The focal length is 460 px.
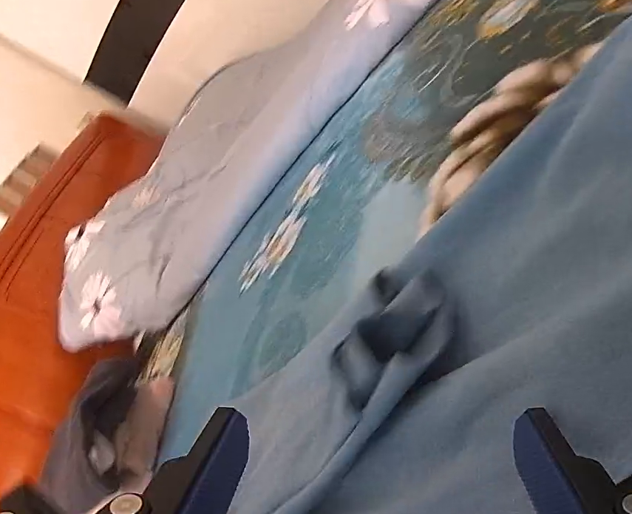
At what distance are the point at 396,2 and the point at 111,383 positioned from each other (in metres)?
0.605

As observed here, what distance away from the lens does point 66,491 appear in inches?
19.90

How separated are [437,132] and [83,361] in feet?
3.139

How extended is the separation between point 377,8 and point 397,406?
1.680ft

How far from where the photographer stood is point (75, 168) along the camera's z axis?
4.342 ft

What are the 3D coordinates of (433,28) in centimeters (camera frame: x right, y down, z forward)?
(12.3, -26.1, 45.5)

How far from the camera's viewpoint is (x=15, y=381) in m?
0.845

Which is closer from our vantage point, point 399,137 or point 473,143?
point 473,143

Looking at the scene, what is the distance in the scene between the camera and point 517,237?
0.174 metres

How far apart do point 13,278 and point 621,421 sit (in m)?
1.253

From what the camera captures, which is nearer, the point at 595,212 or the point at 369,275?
the point at 595,212

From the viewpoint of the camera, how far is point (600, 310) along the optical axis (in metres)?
0.120

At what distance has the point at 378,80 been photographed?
51.9cm

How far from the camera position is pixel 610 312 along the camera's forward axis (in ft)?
0.384

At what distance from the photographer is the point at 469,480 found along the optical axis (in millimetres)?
135

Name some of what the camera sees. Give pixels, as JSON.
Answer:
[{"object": "orange wooden headboard", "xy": [4, 321]}]

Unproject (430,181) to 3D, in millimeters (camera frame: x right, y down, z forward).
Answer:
(74, -50, 291)

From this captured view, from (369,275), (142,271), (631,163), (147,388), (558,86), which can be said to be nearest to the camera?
(631,163)
